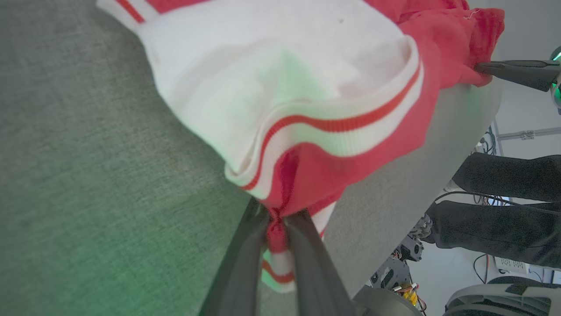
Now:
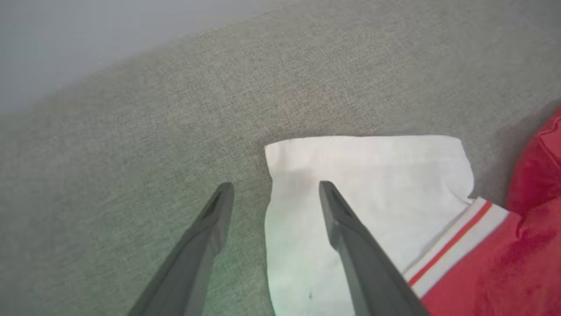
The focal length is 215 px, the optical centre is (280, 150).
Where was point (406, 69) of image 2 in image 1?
out of view
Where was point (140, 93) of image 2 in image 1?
out of view
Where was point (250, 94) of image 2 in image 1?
out of view
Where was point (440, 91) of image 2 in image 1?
out of view
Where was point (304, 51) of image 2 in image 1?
out of view
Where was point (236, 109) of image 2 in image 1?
out of view
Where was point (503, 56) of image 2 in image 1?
out of view
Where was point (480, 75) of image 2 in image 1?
out of view
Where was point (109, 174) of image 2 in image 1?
out of view
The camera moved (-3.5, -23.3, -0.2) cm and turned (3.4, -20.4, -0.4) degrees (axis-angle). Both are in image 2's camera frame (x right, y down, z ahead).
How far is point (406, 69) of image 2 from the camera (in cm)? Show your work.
In image 1: out of view, so can't triangulate
Depth ≈ 19.2 cm
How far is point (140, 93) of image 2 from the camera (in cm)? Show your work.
In image 1: out of view, so can't triangulate
Depth ≈ 16.1 cm
